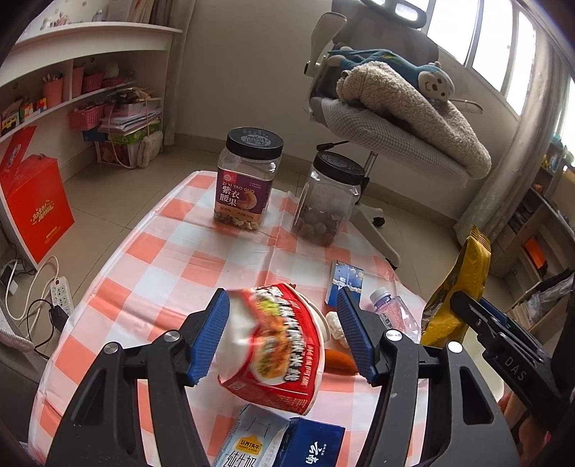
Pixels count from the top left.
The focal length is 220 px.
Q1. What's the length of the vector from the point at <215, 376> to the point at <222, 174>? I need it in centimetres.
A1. 29

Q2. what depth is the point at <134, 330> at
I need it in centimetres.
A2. 22

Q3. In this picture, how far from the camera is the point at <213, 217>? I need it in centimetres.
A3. 41

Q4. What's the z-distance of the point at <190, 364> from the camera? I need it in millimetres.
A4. 65

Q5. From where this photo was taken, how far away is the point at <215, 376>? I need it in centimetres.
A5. 22

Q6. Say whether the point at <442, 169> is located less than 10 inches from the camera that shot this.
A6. No

